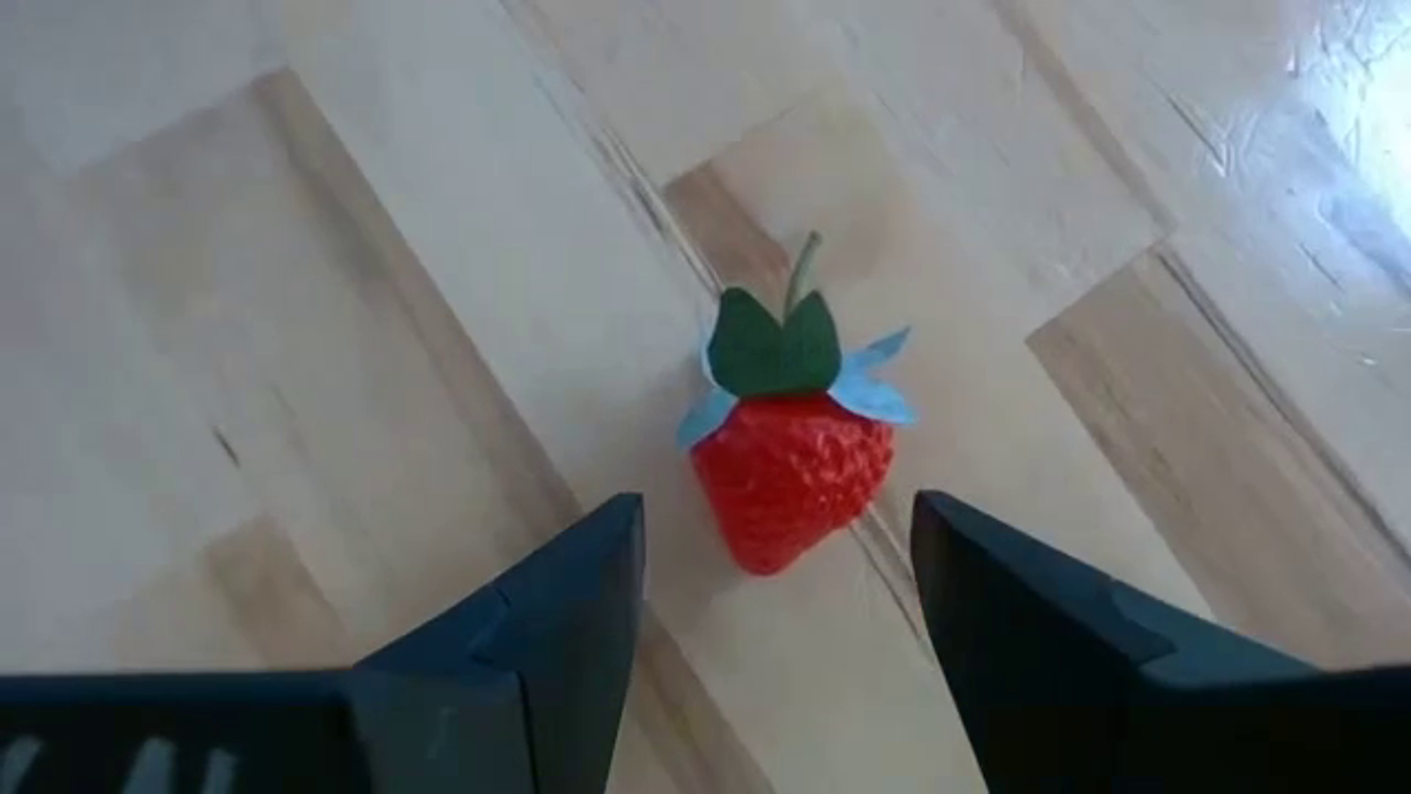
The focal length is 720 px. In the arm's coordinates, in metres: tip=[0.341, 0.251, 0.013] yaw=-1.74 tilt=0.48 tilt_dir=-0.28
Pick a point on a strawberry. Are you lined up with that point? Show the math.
Strawberry: pixel (785, 431)
Going straight down, the gripper lands at: (783, 524)
Gap right in the image ~ -0.001 m
Gap up in the image ~ 0.014 m
Image right, in the arm's axes = (cos(yaw), sin(yaw)) = (cos(-1.74), sin(-1.74)) = (-0.168, -0.986)
Image up, in the arm's axes = (-sin(yaw), cos(yaw)) = (0.986, -0.168)
Move = gap right * image right + gap up * image up = -0.001 * (-0.168, -0.986) + 0.014 * (0.986, -0.168) = (0.014, -0.001) m
Goal = tip + move = (0.341, 0.251) + (0.014, -0.001) = (0.355, 0.250) m
Length of the move = sqrt(0.014**2 + (-0.001)**2) = 0.014 m
Lined up (within 0.02 m)? 0.014 < 0.02, so yes
